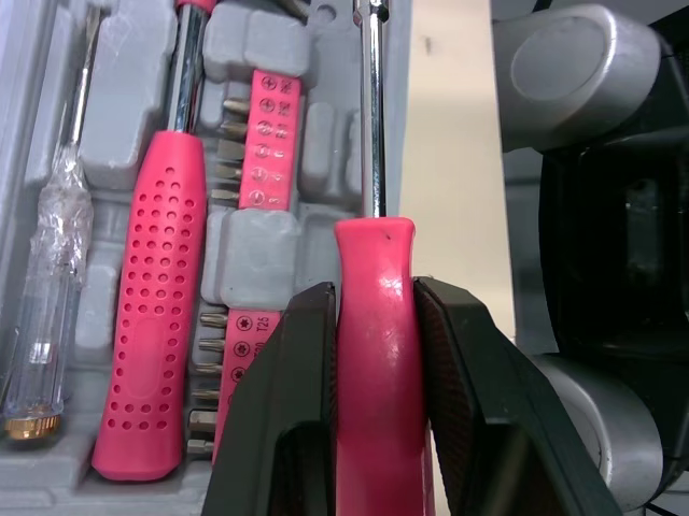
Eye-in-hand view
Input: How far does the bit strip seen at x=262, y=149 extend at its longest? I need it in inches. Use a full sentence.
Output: Measured end to end, the bit strip seen at x=262, y=149 is approximately 2 inches.
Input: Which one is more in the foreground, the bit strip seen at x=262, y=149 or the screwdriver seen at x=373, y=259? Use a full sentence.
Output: Looking at the bit strip seen at x=262, y=149 and the screwdriver seen at x=373, y=259, what sits nearer the lens is the screwdriver.
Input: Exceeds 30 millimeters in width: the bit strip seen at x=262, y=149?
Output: nope
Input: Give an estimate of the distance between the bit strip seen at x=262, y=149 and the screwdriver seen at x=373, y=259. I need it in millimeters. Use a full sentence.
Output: The vector from the bit strip seen at x=262, y=149 to the screwdriver seen at x=373, y=259 has a length of 67 millimeters.
